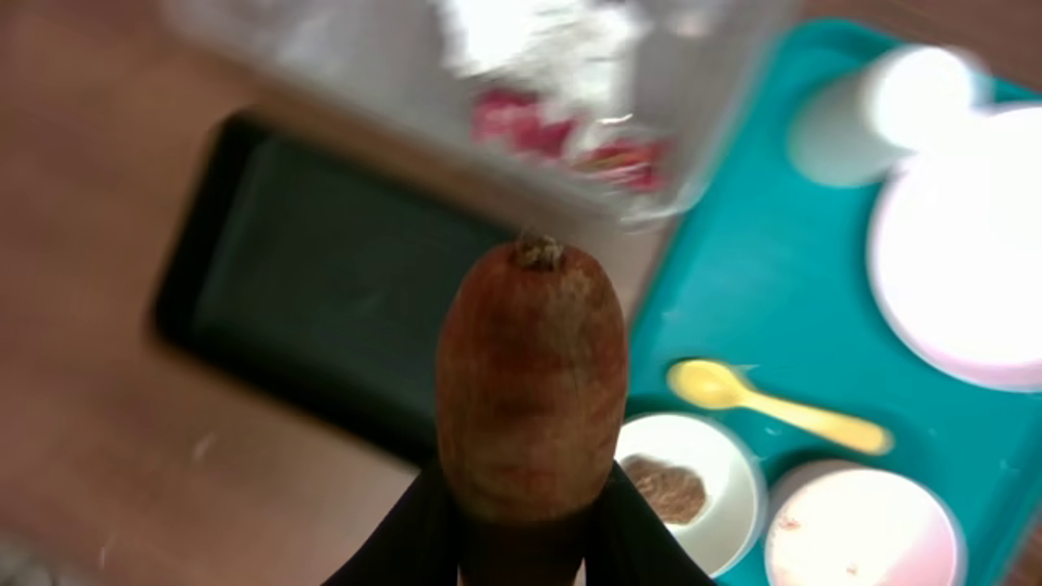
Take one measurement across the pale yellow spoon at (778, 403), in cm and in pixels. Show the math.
Physical size: about 16.5 cm
Opposite edges: (668, 373), (889, 434)
Apparent size = sqrt((889 - 668)^2 + (434 - 373)^2) = 229 px
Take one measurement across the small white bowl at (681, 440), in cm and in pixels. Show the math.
Physical size: about 11.0 cm
Opposite edges: (653, 415), (752, 546)
Apparent size = sqrt((752 - 653)^2 + (546 - 415)^2) = 164 px
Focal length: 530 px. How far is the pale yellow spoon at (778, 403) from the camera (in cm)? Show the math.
Distance from the camera = focal length * physical size / apparent size = 530 * 16.5 / 229 = 38.2 cm
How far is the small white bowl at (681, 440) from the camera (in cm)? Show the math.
Distance from the camera = focal length * physical size / apparent size = 530 * 11.0 / 164 = 35.5 cm
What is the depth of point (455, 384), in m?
0.069
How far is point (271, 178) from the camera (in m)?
0.403
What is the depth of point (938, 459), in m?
0.379
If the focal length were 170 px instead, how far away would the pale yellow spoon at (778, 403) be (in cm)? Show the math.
Distance from the camera = focal length * physical size / apparent size = 170 * 16.5 / 229 = 12.2 cm
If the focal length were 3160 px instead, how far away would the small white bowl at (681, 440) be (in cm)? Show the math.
Distance from the camera = focal length * physical size / apparent size = 3160 * 11.0 / 164 = 212.0 cm
